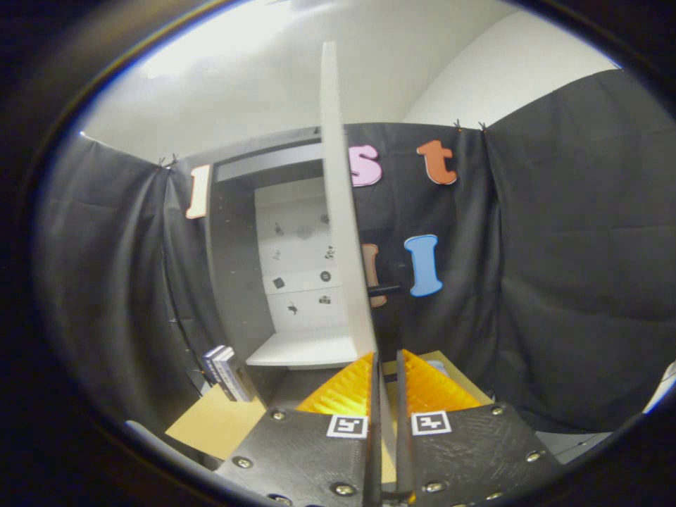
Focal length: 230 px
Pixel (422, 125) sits 98.4 centimeters from the camera.
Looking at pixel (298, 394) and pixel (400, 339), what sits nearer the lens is pixel (298, 394).
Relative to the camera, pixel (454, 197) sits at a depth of 98.1 centimeters.
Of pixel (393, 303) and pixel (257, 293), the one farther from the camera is pixel (393, 303).
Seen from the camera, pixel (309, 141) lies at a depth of 55.6 centimeters.
